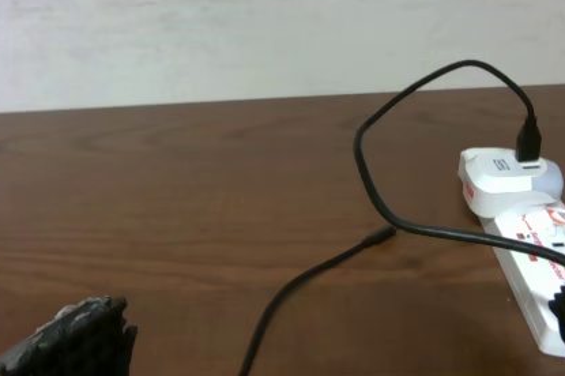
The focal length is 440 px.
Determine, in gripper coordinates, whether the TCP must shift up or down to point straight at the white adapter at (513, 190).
Down.

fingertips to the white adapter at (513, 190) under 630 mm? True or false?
True.

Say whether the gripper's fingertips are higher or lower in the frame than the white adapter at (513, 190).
Lower.

